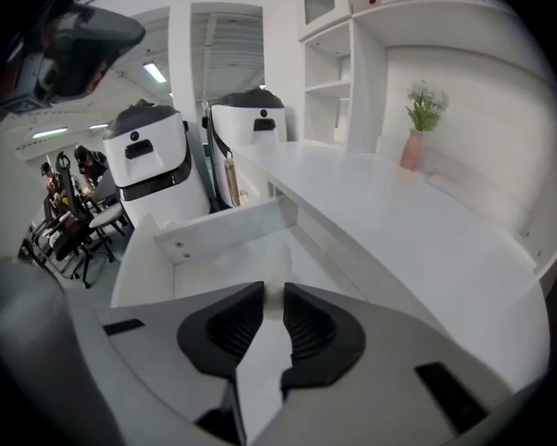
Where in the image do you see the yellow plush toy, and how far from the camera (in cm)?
Yellow plush toy not found
